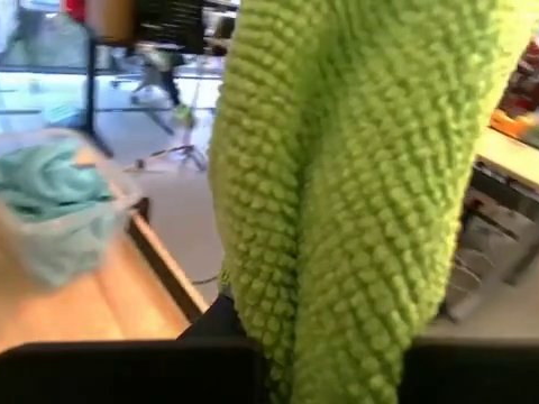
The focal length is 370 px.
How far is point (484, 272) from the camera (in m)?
2.384
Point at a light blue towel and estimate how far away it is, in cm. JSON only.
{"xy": [48, 190], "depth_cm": 51.7}
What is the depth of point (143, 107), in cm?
340.2
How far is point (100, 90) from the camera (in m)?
3.420
